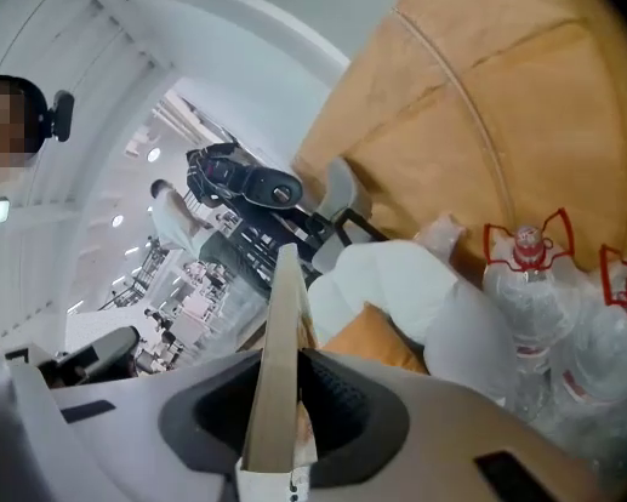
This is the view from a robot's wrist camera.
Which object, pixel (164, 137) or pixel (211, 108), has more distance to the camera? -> pixel (164, 137)
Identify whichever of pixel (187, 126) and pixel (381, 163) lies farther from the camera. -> pixel (187, 126)
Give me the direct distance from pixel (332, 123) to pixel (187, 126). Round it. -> about 6.8 metres
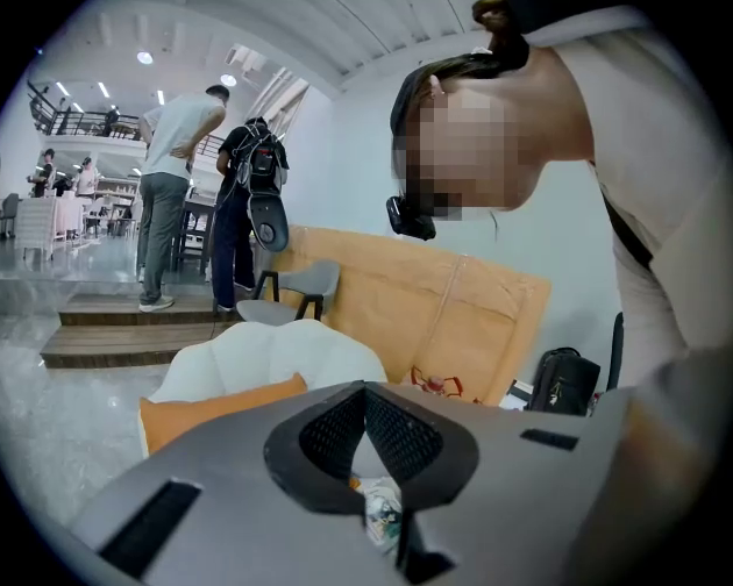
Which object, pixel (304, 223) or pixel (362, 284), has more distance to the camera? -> pixel (304, 223)
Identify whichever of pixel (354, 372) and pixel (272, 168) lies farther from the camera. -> pixel (272, 168)
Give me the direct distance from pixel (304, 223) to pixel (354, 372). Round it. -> about 1.4 metres
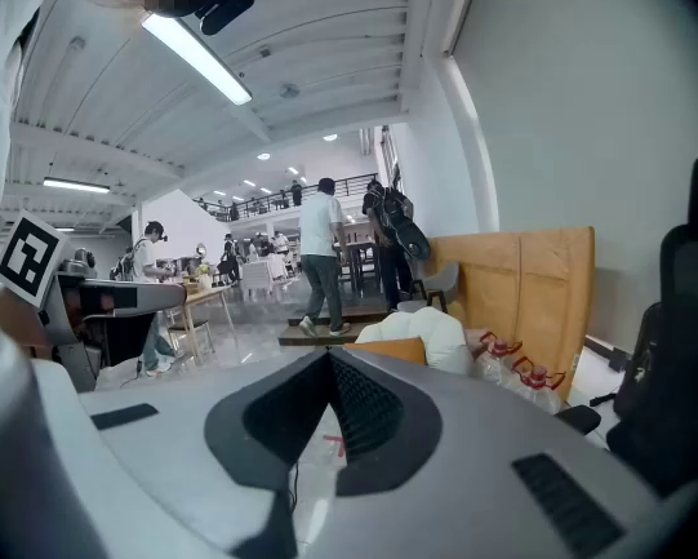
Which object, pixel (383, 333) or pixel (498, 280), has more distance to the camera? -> pixel (383, 333)
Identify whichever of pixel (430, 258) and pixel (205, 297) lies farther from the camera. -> pixel (430, 258)
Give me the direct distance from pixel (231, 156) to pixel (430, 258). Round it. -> about 3.3 metres
